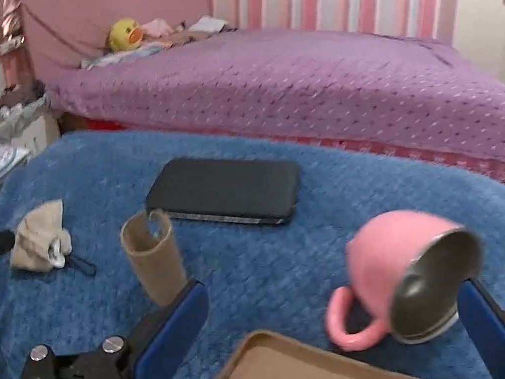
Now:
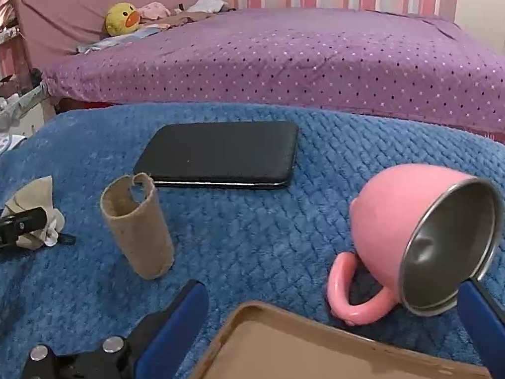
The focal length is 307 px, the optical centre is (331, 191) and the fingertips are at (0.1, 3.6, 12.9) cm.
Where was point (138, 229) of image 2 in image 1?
[156, 263]
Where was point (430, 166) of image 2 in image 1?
[421, 209]
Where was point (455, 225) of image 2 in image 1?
[440, 265]
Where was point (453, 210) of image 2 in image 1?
[439, 254]
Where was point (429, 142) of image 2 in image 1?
[421, 181]
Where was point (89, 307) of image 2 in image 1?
[108, 331]
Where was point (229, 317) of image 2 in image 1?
[240, 343]
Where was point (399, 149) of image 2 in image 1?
[394, 188]
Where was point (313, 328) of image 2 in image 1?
[314, 353]
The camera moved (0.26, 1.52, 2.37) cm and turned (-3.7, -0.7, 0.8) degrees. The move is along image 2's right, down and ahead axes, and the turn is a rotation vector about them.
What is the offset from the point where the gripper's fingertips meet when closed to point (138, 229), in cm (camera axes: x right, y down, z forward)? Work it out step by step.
Same point in image 1: (156, 263)
Lens distortion: too large to triangulate
Estimated depth ≈ 15.0 cm
Right of the camera ≈ -11.1 cm
Down from the camera ≈ 2.2 cm
From the fingertips = (right, down, depth) - fingertips = (-11.1, 2.2, 15.0) - (0.1, 3.6, 12.9) = (-11.2, -1.4, 2.1) cm
Would closing now pinch that exact spot? no
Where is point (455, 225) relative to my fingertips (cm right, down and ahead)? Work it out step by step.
Same point in image 1: (440, 265)
Lens distortion: too large to triangulate
Estimated depth ≈ 17.8 cm
Right of the camera ≈ 7.7 cm
Down from the camera ≈ 2.1 cm
From the fingertips = (right, down, depth) - fingertips = (7.7, 2.1, 17.8) - (0.1, 3.6, 12.9) = (7.6, -1.5, 4.9) cm
Would closing now pinch that exact spot? no
